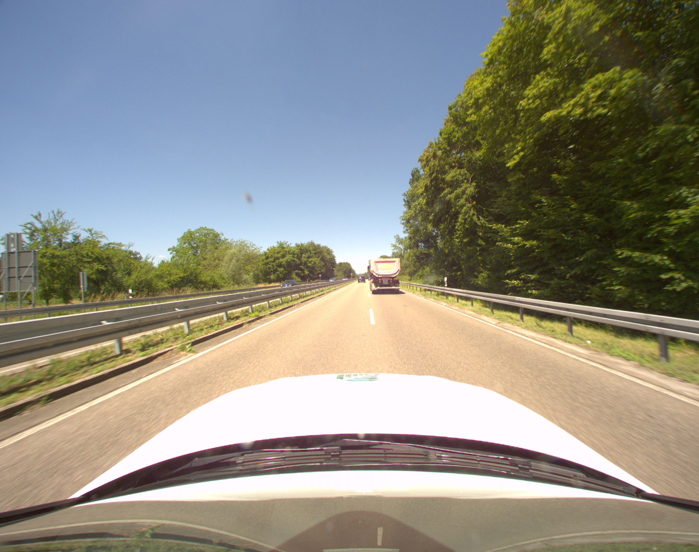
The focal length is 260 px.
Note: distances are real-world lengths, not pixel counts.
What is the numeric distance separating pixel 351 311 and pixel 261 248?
4725 centimetres

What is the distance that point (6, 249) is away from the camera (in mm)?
13392

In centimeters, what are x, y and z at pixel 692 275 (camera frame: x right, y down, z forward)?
(745, 1, 577)

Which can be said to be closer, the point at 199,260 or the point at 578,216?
the point at 578,216

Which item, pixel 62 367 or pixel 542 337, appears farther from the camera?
pixel 542 337

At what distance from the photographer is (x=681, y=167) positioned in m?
5.36

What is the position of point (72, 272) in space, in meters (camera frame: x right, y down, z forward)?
(-19.61, -0.11, 18.16)

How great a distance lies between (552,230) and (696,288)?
11.0ft

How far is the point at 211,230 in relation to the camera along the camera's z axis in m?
70.6

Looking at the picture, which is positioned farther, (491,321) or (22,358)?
(491,321)

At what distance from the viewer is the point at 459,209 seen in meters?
15.8

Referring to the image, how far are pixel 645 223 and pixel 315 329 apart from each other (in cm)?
914

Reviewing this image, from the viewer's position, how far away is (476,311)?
1086cm

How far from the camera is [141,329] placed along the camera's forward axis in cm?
541

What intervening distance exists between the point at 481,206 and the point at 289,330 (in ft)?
35.3

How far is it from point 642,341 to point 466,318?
411cm

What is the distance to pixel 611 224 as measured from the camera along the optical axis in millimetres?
7365

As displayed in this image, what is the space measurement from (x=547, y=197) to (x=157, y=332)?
45.2 ft

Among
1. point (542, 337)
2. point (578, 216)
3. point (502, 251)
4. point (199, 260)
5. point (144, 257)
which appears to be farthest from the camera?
point (199, 260)

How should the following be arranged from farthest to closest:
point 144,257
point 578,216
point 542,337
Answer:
point 144,257 > point 578,216 > point 542,337

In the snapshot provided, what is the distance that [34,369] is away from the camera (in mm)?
4551

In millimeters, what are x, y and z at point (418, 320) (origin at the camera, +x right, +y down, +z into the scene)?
(2217, 1570, 9017)

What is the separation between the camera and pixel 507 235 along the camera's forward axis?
1041cm
